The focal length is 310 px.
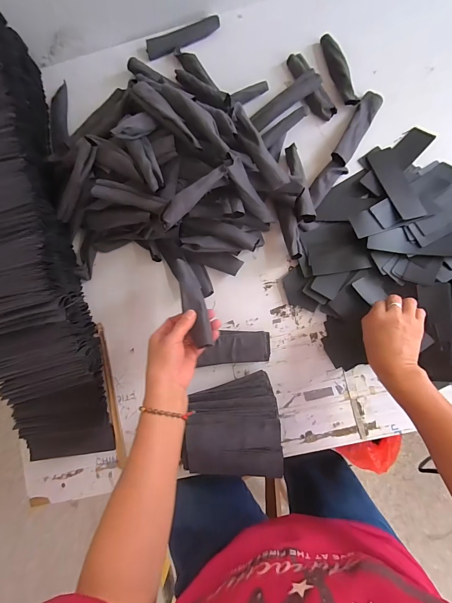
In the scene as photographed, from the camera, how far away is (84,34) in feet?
2.117

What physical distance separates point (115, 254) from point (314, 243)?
0.378 m

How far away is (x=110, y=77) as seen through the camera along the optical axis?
2.106ft

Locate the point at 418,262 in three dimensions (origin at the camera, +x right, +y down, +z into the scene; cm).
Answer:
(32.4, -6.5, 51.5)

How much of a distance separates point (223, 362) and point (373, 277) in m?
0.304

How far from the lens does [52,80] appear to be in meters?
0.649

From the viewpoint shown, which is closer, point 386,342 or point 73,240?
point 386,342

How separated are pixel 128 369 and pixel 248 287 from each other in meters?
0.276

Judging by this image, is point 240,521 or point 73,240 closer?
point 240,521

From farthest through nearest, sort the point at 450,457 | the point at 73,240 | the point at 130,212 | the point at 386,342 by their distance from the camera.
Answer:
the point at 73,240 → the point at 130,212 → the point at 386,342 → the point at 450,457

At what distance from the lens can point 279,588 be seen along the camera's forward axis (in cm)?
26.7

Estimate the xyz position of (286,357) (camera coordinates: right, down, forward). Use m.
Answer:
(0.111, 0.102, 0.561)

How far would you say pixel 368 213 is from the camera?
0.527 metres

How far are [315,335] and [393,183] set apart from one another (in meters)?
0.304

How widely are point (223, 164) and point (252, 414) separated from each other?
15.43 inches

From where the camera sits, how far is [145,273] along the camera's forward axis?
0.595 m

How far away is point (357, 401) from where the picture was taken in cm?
54.4

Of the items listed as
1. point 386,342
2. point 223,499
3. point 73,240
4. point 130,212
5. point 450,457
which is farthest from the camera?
point 73,240

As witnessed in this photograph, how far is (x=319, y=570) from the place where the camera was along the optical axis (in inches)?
11.27

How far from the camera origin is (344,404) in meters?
0.542

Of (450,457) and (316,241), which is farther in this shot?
(316,241)

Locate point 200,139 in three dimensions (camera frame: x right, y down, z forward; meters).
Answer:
(-0.039, -0.248, 0.469)

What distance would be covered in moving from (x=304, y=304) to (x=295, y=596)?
397mm
